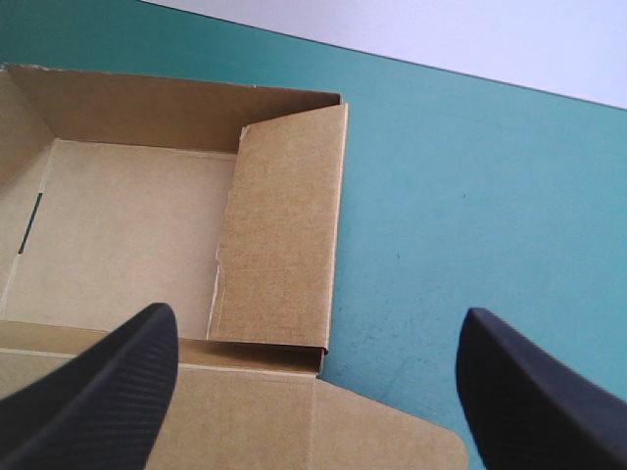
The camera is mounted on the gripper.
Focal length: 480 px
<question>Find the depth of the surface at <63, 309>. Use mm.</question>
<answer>419 millimeters</answer>
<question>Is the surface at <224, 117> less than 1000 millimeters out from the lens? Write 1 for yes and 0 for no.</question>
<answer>1</answer>
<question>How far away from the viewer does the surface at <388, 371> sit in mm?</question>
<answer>397 millimeters</answer>
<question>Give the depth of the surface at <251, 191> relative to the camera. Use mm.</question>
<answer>368 millimeters</answer>
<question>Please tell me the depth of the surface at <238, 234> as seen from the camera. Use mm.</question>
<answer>349 millimeters</answer>
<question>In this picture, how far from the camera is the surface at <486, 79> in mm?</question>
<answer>501 millimeters</answer>
